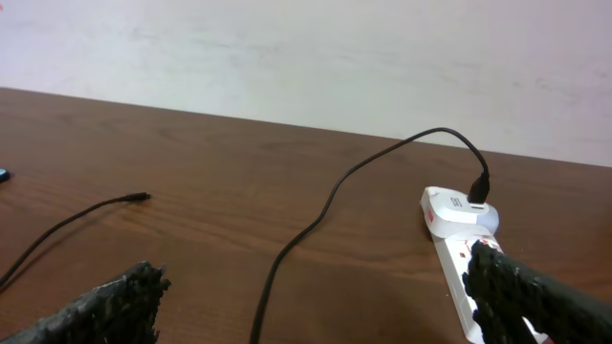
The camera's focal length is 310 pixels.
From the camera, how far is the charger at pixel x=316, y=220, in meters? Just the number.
0.382
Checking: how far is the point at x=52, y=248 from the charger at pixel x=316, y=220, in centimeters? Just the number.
27.9
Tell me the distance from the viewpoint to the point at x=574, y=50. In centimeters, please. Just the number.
49.9
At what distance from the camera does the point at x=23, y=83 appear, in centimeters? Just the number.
66.8
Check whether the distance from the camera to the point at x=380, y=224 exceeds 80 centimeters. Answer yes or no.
no
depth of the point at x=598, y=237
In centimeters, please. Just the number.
39.1
